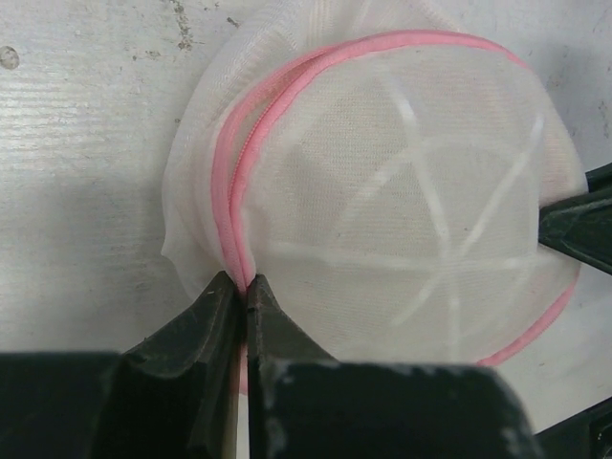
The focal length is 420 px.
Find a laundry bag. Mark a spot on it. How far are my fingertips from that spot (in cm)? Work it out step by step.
Where the fingertips would meet: pixel (243, 281), depth ~ 14.9 cm
Laundry bag: pixel (374, 158), depth ~ 14.2 cm
Ahead = object depth - fingertip depth = 14.2 - 14.9 = -0.7 cm
Right of the fingertips ~ 4.5 cm
Down from the fingertips ~ -4.3 cm
Total distance = sqrt(ahead**2 + right**2 + down**2) = sqrt((-0.7)**2 + 4.5**2 + (-4.3)**2) = 6.3 cm
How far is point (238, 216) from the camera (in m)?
0.136
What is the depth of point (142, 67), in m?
0.152
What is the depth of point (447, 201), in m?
0.150
